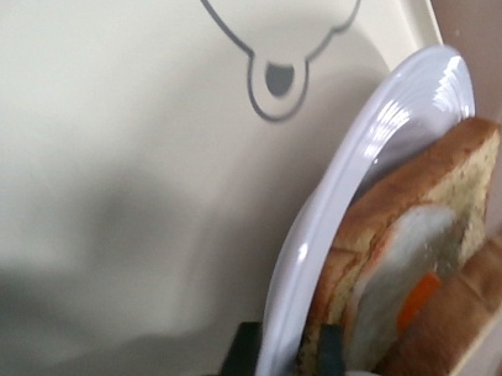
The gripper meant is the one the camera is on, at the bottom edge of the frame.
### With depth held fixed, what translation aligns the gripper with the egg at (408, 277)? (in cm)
4.8 to the right / 2.1 up

